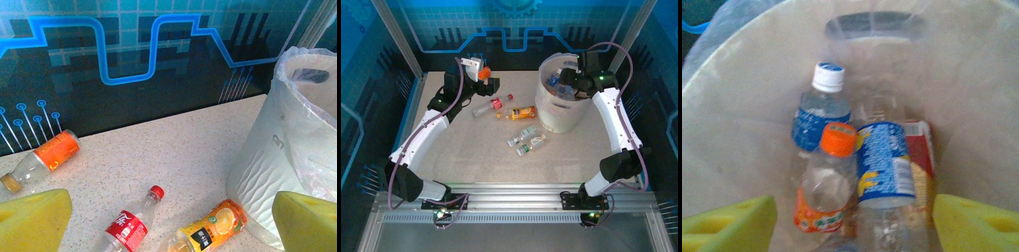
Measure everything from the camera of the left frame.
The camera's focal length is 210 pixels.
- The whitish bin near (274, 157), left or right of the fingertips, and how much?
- 5.9 inches right.
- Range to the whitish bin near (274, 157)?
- Roughly 11.8 inches.
